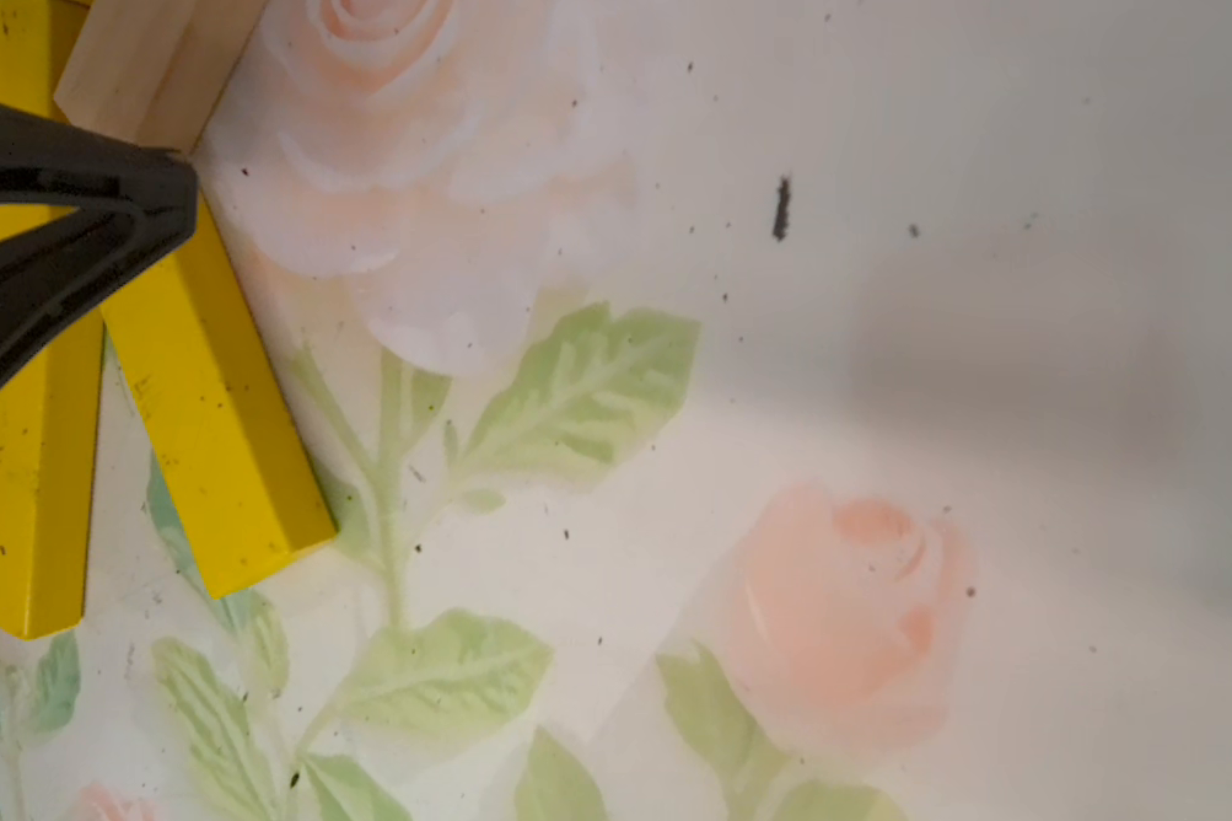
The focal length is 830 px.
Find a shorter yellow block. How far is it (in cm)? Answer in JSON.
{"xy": [179, 322], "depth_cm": 19.0}
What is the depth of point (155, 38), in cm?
19.2
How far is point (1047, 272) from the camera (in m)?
0.133
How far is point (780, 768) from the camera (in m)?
0.159
